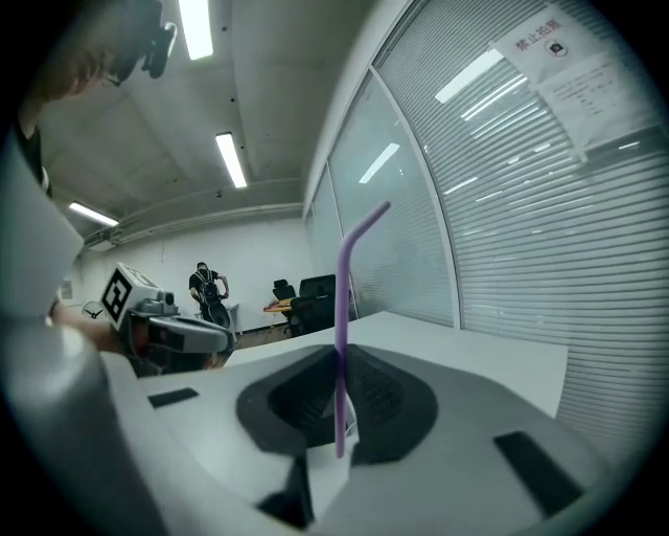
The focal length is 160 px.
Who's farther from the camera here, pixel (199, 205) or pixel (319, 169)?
Between pixel (199, 205) and pixel (319, 169), the one lying at greater depth is pixel (199, 205).
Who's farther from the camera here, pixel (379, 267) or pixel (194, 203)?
Between pixel (379, 267) and pixel (194, 203), the one lying at greater depth is pixel (194, 203).
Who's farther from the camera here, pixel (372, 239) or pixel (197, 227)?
Between pixel (372, 239) and pixel (197, 227), the one lying at greater depth is pixel (197, 227).
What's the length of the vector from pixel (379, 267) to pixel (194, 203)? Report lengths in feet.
A string stretched from pixel (379, 267) to pixel (194, 203) would measure 14.2 feet.
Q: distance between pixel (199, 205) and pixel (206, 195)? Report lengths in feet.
Measured in 3D, the distance from pixel (199, 205) to pixel (206, 195) is 1.0 feet.
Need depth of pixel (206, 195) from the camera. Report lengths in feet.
The depth of pixel (206, 195) is 9.6 feet.
